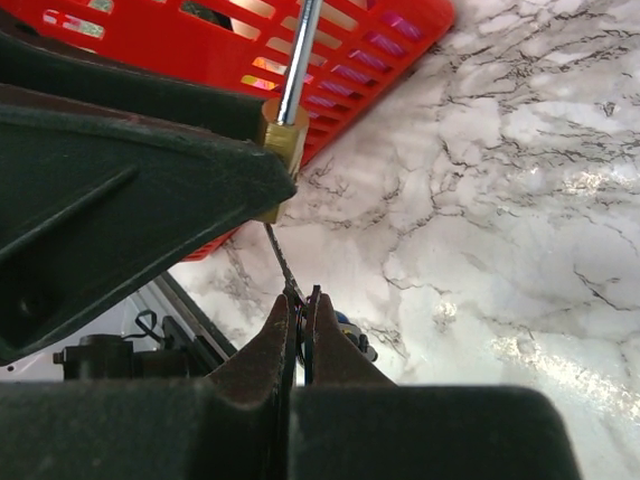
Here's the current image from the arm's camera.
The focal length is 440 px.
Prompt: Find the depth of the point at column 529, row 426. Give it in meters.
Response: 0.031 meters

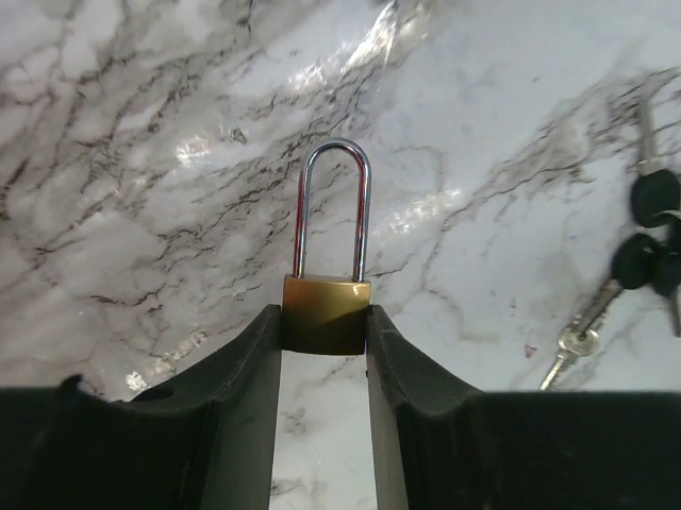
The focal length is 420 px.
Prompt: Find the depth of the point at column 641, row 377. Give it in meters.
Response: 0.244 meters

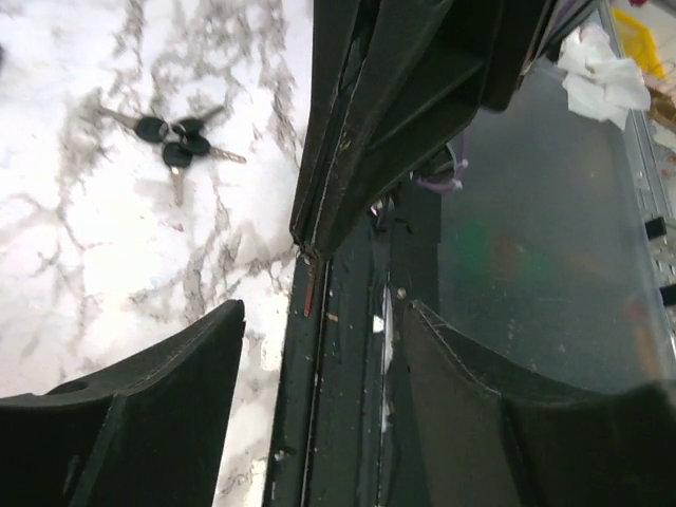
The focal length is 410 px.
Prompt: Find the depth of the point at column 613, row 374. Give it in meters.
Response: 0.504 meters

